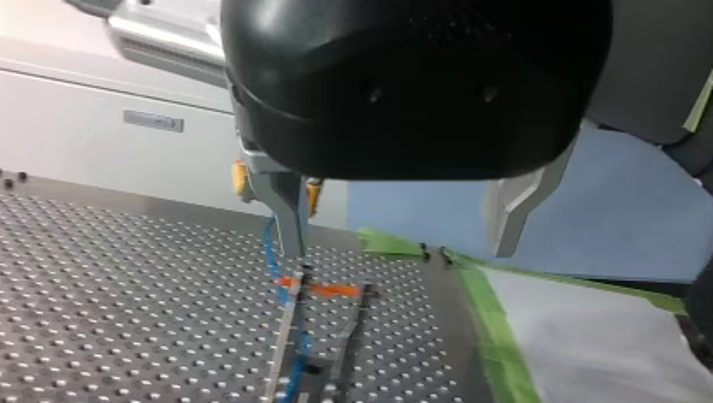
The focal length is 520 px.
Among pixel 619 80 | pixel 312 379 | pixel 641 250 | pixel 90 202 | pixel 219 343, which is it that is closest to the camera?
pixel 312 379

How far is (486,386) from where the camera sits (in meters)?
0.431

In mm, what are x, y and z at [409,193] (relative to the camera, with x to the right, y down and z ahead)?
(88, -13, 874)

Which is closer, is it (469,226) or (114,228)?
(114,228)

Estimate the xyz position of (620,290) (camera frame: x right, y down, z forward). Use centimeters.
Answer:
(35.7, 12.0, 70.5)

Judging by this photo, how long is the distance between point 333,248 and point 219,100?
58.6 centimetres

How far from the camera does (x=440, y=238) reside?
757 mm

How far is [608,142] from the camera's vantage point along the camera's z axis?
108.5 cm

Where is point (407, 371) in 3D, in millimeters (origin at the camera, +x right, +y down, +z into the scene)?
(42, 140, 427)

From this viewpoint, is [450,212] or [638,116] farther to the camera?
[638,116]

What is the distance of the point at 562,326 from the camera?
1.864 ft

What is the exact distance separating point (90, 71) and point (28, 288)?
77.8cm

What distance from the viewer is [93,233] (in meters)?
0.541

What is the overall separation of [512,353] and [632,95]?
2.714 feet

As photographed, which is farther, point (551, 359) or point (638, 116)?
point (638, 116)

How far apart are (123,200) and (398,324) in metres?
0.367

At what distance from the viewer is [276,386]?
0.206 m

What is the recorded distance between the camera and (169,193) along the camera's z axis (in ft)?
3.732

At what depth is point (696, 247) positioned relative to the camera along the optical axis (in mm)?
790

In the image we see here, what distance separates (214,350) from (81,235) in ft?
0.743

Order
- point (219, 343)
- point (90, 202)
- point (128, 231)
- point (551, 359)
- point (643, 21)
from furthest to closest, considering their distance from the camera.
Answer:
point (643, 21) → point (90, 202) → point (128, 231) → point (551, 359) → point (219, 343)

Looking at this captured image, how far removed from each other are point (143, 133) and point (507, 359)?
35.30 inches

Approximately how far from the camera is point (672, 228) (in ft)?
2.724
